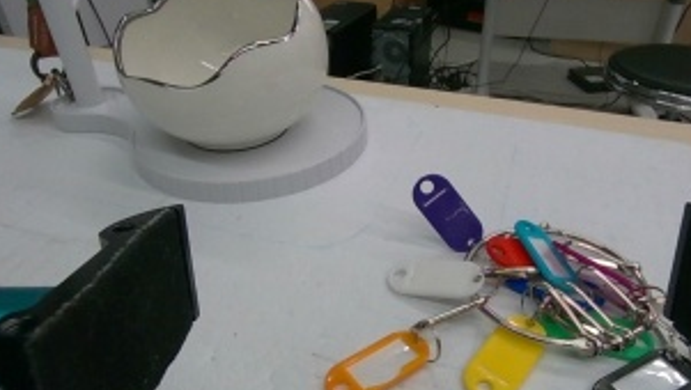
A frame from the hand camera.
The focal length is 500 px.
Prompt: Tell me the distance between the camera and the point at x=423, y=320. [centimeters]
Response: 22.7

Prompt: What's the distance from my viewpoint to the orange tag near x=379, y=368? [centimeters]
If it isn't there, say 'skip'.
Response: 20.4

Prompt: Give the pixel coordinates of any key tags. If it isn't there, say 'skip'.
Response: x=533, y=297

Prompt: What's the camera depth reading for the yellow tag near x=503, y=363? [centimeters]
If it isn't there, say 'skip'.
Response: 20.2

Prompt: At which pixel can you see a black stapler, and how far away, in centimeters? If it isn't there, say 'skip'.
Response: skip

Prompt: What depth would a depth sensor at the camera report for the point at x=581, y=79? [centimeters]
Response: 205.4

Prompt: From where this photo was taken, how far away is the purple tag near x=448, y=209? [centimeters]
If it isn't there, say 'skip'.
Response: 25.9

